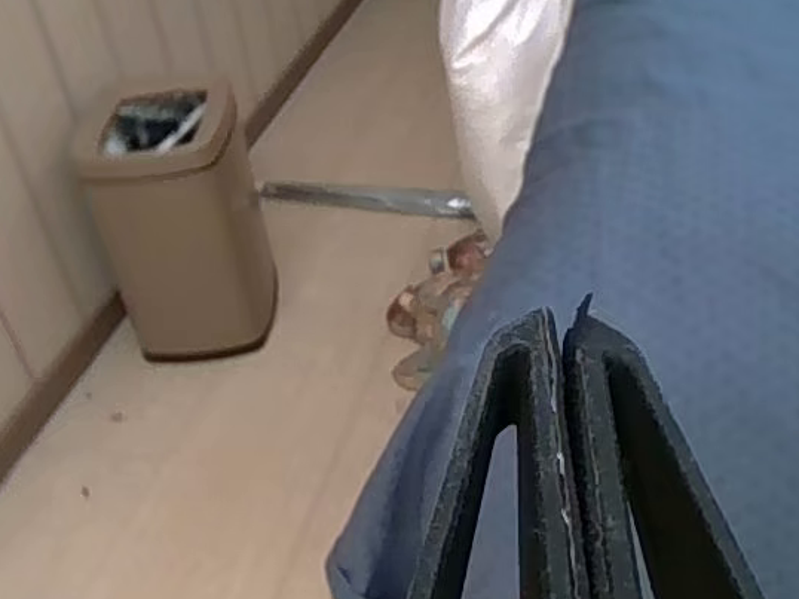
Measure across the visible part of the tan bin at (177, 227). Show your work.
True span ≈ 39.2 cm
Endpoints: (141, 84), (211, 356)
Span in the image = sqrt((211 - 141)^2 + (356 - 84)^2) = 281 px
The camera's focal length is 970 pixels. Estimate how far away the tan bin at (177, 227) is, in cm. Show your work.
Distance = focal length * true span / span in the image = 970 * 39.2 / 281 = 135.3 cm
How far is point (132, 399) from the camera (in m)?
1.416
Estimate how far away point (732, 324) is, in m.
0.325
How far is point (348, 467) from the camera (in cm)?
128.6
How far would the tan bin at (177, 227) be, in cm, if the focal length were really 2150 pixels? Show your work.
Distance = focal length * true span / span in the image = 2150 * 39.2 / 281 = 299.9 cm
